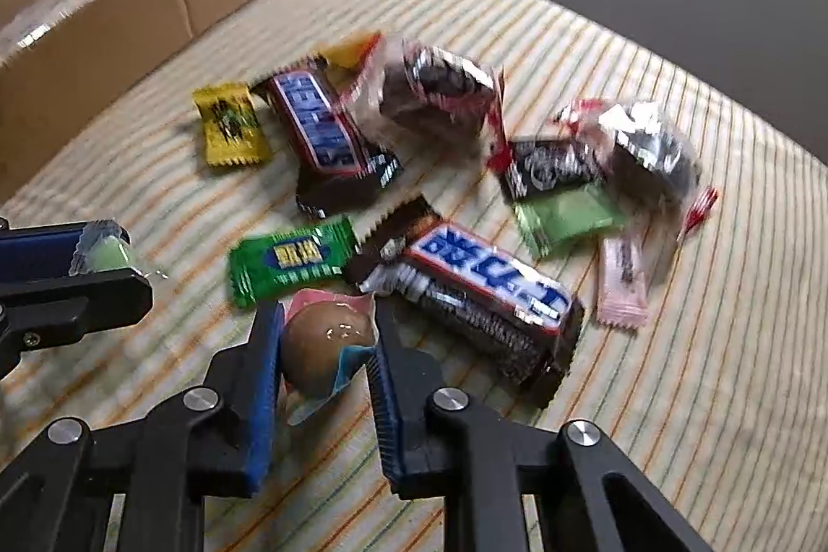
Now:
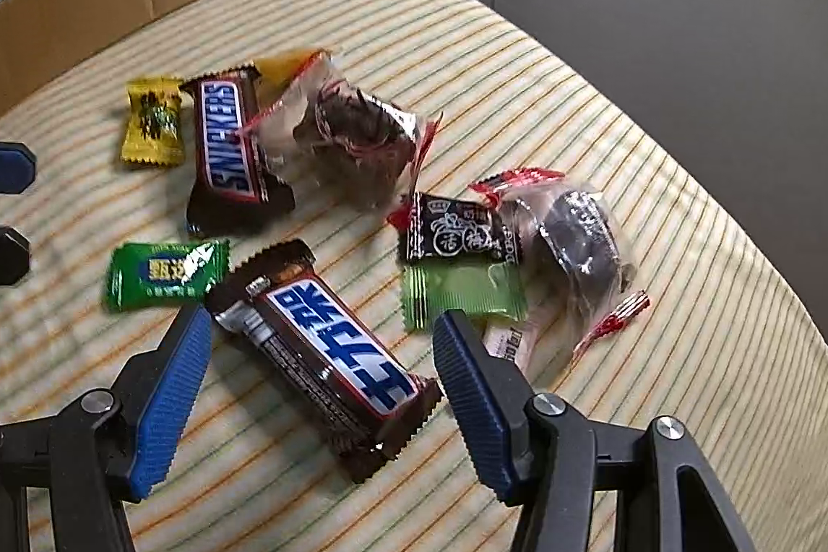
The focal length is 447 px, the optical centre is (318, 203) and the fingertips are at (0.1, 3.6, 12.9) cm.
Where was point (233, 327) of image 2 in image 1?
[386, 289]
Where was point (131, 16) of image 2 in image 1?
[172, 38]
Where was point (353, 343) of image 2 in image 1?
[505, 272]
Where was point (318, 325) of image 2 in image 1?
[470, 263]
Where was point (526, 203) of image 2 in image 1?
[602, 126]
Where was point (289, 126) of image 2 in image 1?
[374, 101]
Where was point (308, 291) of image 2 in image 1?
[449, 237]
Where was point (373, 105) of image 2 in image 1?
[454, 63]
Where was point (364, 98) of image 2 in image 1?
[444, 58]
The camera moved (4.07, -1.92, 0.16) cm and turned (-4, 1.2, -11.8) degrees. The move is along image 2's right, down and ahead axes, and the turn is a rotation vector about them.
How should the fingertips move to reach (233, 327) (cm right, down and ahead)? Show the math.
Match in image 1: (386, 289)
Lens distortion: small
Corrected for the turn = (386, 289) rotated by (4, -1.2, 11.8) degrees = (360, 268)
Shift in x = 360 - 233 = 127 px
Pixels from centre = 360 - 318 = 42 px
Depth = (focal length * move right - pixels from centre * move ahead) / shift = (447 * 4.07 - 42 * 0.16) / 127 = (1819.29 - 6.72) / 127 = 1812.57 / 127 = 14.3 cm
Right of the camera: about -2.8 cm
Down from the camera: about 4.2 cm
From the fingertips = (right, down, depth) - fingertips = (-2.8, 4.2, 14.3) - (0.1, 3.6, 12.9) = (-2.9, 0.6, 1.4) cm
Between the fingers? maybe
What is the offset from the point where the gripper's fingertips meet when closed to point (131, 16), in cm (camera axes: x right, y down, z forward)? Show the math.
Match in image 1: (172, 38)
Lens distortion: too large to triangulate
Depth by eye: about 22.0 cm
Right of the camera: about -10.5 cm
Down from the camera: about -10.5 cm
From the fingertips = (right, down, depth) - fingertips = (-10.5, -10.5, 22.0) - (0.1, 3.6, 12.9) = (-10.6, -14.1, 9.1) cm
Between the fingers? no
